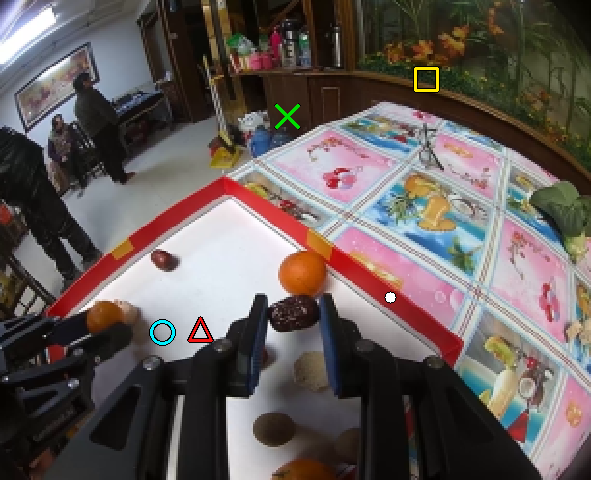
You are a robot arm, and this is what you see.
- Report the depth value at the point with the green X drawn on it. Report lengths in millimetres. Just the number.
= 1333
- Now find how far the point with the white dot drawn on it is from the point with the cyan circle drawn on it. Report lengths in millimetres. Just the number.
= 160
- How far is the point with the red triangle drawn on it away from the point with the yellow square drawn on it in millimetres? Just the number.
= 1201
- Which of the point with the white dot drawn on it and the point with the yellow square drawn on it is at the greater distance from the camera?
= point with the yellow square drawn on it
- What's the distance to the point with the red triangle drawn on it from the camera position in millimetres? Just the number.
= 145
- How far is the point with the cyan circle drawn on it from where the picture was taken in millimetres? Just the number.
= 143
